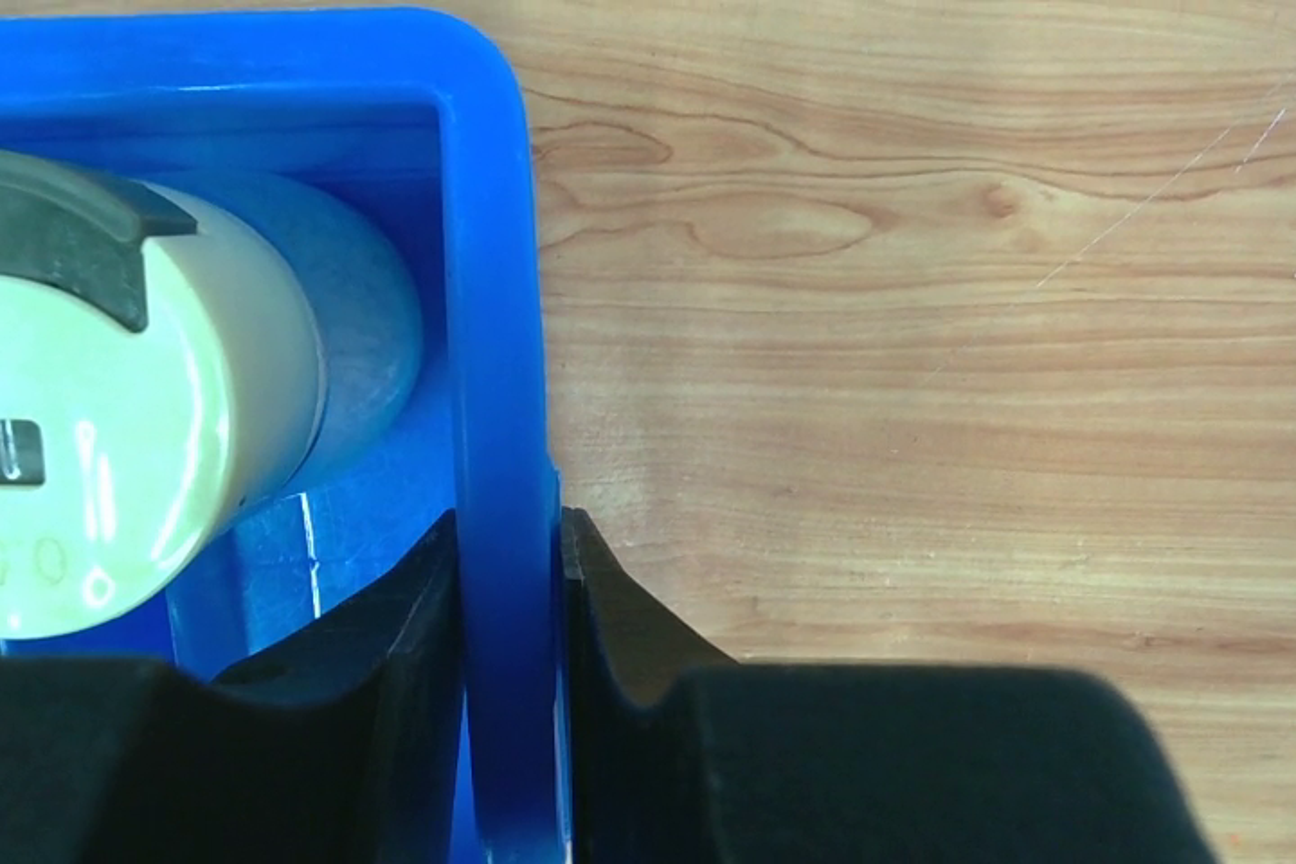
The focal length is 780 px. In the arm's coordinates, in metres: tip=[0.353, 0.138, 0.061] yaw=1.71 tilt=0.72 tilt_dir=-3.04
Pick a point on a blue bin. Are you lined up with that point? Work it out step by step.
Blue bin: at (360, 103)
Spot straight below the gripper: (516, 529)
Offset right in the image ≈ -0.021 m
Offset up in the image ≈ 0.071 m
Image right, in the arm's axes = (cos(yaw), sin(yaw)) = (cos(1.71), sin(1.71)) = (-0.139, 0.990)
Image up, in the arm's axes = (-sin(yaw), cos(yaw)) = (-0.990, -0.139)
Move = offset right × image right + offset up × image up = -0.021 × (-0.139, 0.990) + 0.071 × (-0.990, -0.139) = (-0.067, -0.031) m
Target = tip + move = (0.353, 0.138) + (-0.067, -0.031) = (0.286, 0.107) m
Distance to move = √((-0.067)² + (-0.031)²) = 0.074 m
Lined up (within 0.02 m)? 0.074 ≥ 0.02, so no
